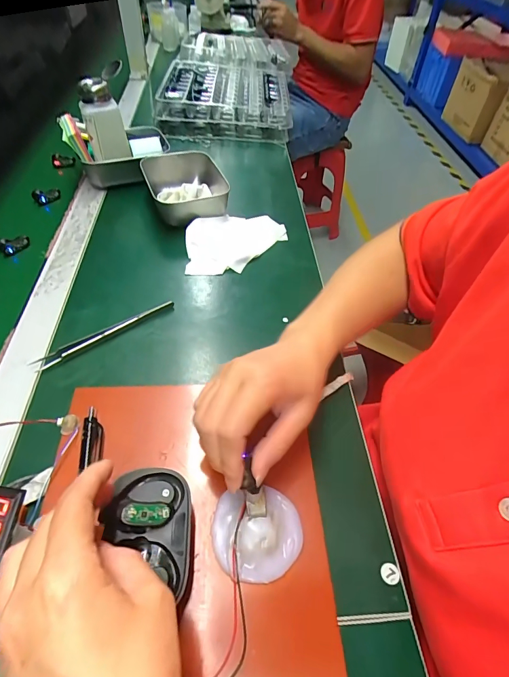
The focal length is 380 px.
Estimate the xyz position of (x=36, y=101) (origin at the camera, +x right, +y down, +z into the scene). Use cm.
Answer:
(-47.2, -51.2, 81.7)

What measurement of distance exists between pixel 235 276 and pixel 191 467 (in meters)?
0.24

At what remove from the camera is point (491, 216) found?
266 millimetres

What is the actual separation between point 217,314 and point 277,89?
514 mm

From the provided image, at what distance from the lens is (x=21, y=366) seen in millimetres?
356

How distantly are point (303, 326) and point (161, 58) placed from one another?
2.932ft

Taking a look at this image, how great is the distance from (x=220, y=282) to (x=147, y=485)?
25.5 centimetres

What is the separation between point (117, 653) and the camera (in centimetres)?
14.9

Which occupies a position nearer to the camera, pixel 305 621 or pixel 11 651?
pixel 11 651

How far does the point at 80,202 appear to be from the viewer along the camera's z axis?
20.61 inches

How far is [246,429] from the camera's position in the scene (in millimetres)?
241

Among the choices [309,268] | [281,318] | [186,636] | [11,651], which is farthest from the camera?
[309,268]

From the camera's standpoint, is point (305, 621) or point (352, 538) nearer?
point (305, 621)

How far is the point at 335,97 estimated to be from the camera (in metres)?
1.22

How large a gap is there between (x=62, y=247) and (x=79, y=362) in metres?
0.19

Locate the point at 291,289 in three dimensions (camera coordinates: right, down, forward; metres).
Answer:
(0.044, -0.060, 0.454)

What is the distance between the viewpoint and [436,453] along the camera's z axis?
24.2 cm

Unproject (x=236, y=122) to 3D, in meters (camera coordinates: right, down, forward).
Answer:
(-0.031, -0.372, 0.649)

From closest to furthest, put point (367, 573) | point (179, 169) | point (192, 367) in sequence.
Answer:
point (367, 573)
point (192, 367)
point (179, 169)

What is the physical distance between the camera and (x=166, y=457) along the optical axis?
302 mm

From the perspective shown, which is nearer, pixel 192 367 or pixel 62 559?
pixel 62 559

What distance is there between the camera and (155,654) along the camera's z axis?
15.6 cm

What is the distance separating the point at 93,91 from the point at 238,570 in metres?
0.54
